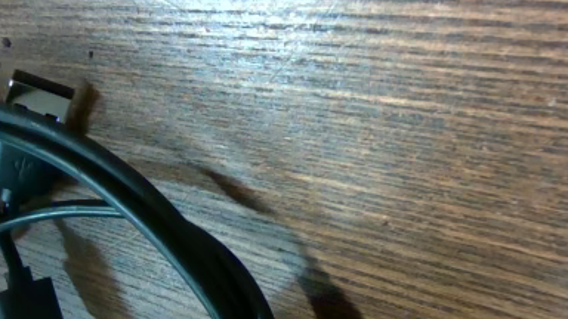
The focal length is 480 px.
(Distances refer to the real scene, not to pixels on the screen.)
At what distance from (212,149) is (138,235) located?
3.1 cm

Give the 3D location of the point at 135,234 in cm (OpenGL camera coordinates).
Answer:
(-3.3, -1.7, -10.6)

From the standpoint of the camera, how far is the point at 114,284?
0.377ft

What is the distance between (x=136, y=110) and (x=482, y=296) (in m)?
0.072

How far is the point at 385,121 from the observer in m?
0.074

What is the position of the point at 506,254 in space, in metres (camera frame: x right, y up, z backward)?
(0.033, -0.014, -0.070)

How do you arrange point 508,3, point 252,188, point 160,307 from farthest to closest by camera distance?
point 160,307 > point 252,188 > point 508,3

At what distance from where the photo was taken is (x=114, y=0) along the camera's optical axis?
0.093m

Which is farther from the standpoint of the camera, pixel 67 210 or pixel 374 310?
pixel 67 210

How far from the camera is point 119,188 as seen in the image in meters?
0.082

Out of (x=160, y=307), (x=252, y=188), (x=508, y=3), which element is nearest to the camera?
(x=508, y=3)

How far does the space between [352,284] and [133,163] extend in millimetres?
52

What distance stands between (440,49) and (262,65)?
0.028 meters

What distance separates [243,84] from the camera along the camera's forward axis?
3.30 inches

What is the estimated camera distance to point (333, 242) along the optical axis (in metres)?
0.083

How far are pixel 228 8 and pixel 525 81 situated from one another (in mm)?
47

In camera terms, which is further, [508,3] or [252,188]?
[252,188]

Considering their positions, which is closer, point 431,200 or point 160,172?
point 431,200

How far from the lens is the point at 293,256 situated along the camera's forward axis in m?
0.088

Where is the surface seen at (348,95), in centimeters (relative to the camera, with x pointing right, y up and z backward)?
(1.0, 1.0, -7.6)

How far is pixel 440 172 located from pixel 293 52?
2.9 cm

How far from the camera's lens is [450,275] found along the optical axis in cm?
7.5

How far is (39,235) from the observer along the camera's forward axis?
124 millimetres
